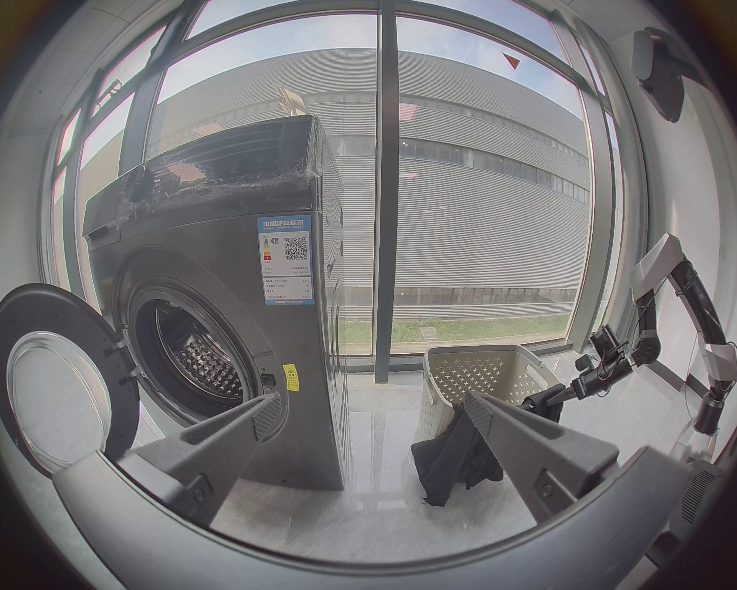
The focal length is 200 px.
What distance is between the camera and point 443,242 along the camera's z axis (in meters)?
0.90

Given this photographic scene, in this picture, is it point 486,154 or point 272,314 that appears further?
point 486,154

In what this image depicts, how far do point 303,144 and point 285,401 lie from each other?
0.38 m

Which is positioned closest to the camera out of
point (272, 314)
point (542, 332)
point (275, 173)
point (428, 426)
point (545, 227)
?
point (275, 173)

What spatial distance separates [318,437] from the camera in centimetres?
33.8

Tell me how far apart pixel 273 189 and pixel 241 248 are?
0.09m

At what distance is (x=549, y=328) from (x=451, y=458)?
133.2 cm

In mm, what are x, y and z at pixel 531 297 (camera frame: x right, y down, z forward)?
(1001, 11, 1011)

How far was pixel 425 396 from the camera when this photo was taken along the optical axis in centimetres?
54.6

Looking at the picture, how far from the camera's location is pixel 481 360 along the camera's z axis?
2.018ft

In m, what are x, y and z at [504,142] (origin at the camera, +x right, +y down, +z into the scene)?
(0.699, -0.779, 0.731)

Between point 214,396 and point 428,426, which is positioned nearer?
point 214,396

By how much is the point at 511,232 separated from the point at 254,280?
1.16 metres

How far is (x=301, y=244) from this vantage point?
0.23 meters

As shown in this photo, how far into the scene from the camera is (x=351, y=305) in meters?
0.95

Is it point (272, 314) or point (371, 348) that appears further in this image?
point (371, 348)

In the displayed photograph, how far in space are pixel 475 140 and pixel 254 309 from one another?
113.1cm

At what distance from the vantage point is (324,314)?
0.27 meters

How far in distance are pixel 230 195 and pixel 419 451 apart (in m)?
0.68

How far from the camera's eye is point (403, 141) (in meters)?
0.74

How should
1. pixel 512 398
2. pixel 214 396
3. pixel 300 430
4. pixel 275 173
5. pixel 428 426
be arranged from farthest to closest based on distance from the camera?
pixel 512 398, pixel 428 426, pixel 214 396, pixel 300 430, pixel 275 173

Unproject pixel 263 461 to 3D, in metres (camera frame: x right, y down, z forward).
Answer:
(-0.260, 0.419, 0.374)

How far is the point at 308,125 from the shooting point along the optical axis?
0.18 metres
